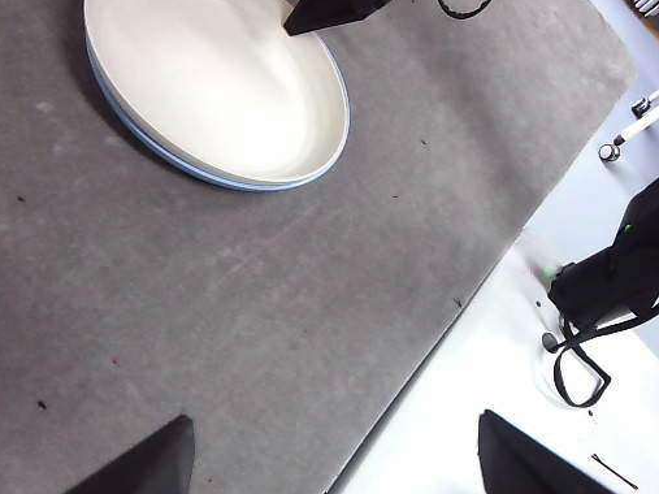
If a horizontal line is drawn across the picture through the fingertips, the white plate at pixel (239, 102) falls above it.
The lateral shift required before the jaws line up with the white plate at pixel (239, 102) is 8 cm to the left.
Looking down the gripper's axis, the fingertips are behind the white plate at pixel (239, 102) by 37 cm.
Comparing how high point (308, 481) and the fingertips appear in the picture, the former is lower.
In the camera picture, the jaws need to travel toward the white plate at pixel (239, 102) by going up.
